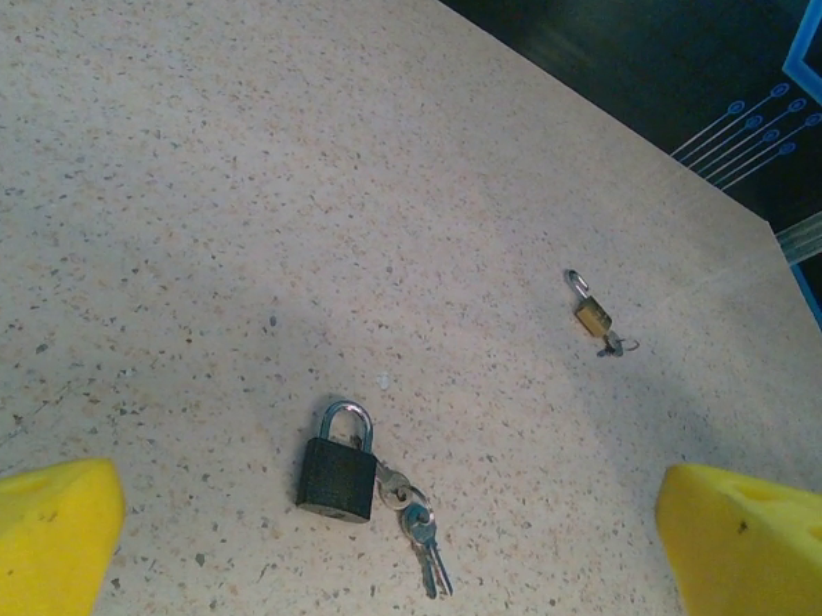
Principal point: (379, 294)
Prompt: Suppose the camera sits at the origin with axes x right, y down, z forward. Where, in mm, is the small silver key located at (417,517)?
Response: 17, 101, 243

